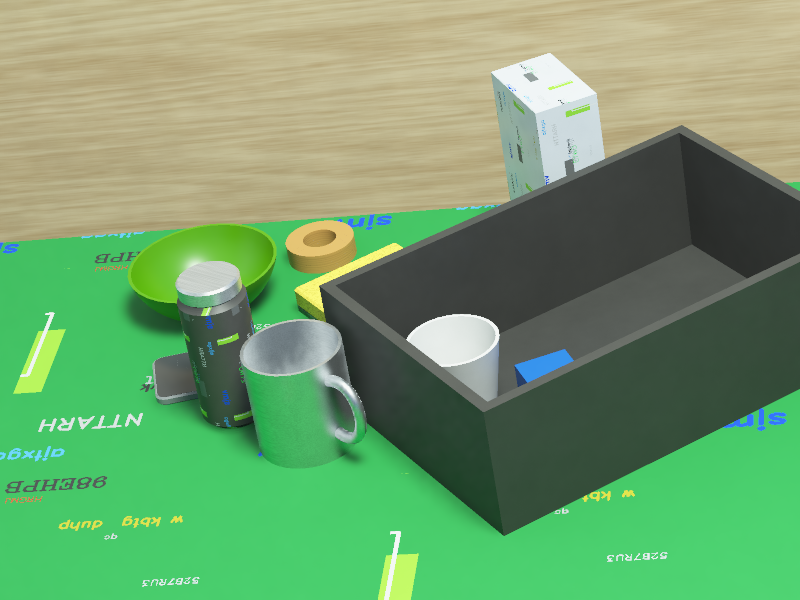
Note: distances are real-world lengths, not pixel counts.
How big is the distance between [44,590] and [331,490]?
24.9 centimetres

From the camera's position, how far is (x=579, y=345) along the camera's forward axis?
2.407 meters

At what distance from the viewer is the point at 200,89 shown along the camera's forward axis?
3006mm

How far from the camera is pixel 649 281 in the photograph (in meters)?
2.479

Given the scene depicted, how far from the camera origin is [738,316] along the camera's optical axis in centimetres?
223.5

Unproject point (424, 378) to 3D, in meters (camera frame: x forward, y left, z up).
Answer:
(2.209, -0.020, -0.063)

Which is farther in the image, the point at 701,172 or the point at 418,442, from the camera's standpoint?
the point at 701,172

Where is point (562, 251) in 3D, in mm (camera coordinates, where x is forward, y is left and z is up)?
(2445, -144, 43)

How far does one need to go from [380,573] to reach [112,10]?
3.260ft

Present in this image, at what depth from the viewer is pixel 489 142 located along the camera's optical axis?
300.1 centimetres

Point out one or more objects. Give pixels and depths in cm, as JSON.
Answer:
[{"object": "jar", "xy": [217, 339], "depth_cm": 233.0}, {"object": "bowl", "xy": [199, 247], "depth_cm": 260.6}]

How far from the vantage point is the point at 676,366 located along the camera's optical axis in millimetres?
2220

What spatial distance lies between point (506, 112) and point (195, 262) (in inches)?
13.13

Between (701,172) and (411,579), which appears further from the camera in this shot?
(701,172)

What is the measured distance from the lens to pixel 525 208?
2403mm

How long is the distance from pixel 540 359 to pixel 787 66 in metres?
0.729

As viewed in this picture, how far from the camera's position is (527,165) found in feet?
8.213
